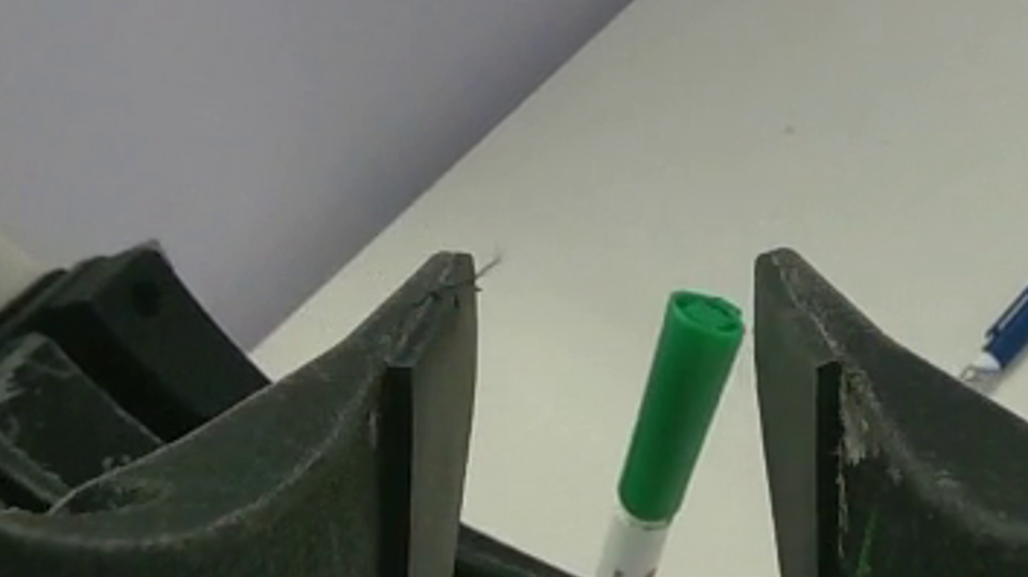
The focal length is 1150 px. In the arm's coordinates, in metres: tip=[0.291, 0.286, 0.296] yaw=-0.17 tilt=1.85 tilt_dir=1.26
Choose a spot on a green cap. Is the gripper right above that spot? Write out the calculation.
Green cap: at (703, 327)
Going straight down, the gripper lands: below the picture
Error right in the picture ≈ 0.004 m
Error up in the picture ≈ 0.007 m
Picture right, in the arm's axes = (cos(yaw), sin(yaw)) = (cos(-0.17), sin(-0.17)) = (0.986, -0.169)
Picture up, in the arm's axes = (-sin(yaw), cos(yaw)) = (0.169, 0.986)
Move = error right · picture right + error up · picture up = 0.004 · (0.986, -0.169) + 0.007 · (0.169, 0.986) = (0.005, 0.006) m
Goal = tip + move = (0.291, 0.286) + (0.005, 0.006) = (0.296, 0.292) m
Distance to move = √(0.005² + 0.006²) = 0.008 m
Lined up (within 0.02 m)? 0.008 < 0.02, so yes
